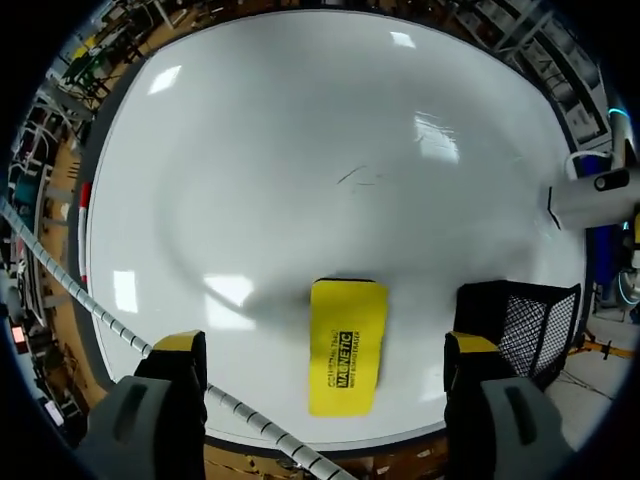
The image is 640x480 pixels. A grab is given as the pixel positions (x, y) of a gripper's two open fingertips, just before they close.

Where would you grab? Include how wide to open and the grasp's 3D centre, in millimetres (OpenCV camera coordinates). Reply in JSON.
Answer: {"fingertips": [[295, 347], [386, 348]], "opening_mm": 71, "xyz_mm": [13, 79, 145]}

